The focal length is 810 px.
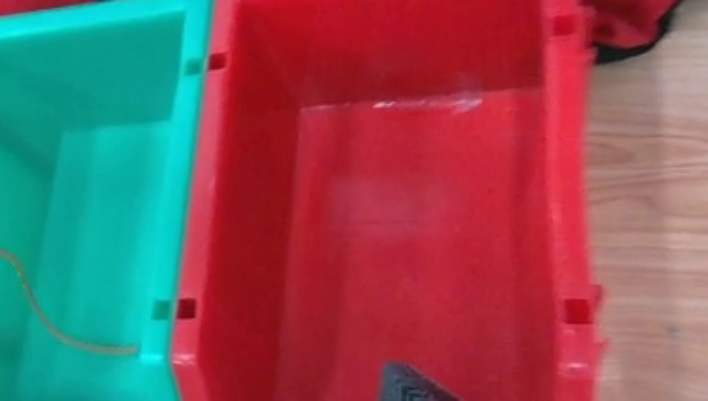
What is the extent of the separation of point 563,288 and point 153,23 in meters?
0.18

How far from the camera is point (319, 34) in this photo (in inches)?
12.10

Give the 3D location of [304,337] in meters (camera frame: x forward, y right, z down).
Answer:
(0.315, -0.020, 0.054)

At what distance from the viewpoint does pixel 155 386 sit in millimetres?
248

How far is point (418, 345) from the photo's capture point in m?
0.31

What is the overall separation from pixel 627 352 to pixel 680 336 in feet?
0.06

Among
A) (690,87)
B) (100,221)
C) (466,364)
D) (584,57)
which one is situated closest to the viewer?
(584,57)

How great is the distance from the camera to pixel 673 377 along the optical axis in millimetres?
287

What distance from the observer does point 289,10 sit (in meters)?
0.29

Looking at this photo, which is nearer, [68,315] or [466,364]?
[466,364]

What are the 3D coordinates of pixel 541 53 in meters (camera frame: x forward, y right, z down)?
(0.316, 0.066, -0.052)

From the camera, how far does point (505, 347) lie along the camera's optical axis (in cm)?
29.9

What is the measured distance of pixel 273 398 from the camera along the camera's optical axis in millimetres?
307

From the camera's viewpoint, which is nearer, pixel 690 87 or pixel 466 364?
pixel 466 364

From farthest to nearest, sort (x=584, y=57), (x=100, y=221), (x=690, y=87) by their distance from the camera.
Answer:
(x=100, y=221), (x=690, y=87), (x=584, y=57)

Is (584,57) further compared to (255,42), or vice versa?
(255,42)

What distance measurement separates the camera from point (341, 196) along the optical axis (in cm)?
33.6

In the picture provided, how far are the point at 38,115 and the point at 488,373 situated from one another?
0.739 ft

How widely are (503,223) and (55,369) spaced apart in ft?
0.64

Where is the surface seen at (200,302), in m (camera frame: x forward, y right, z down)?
(0.246, -0.048, 0.032)

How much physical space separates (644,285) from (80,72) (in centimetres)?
23.3

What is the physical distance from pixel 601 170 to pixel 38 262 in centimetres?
23.9

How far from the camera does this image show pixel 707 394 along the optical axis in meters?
0.28
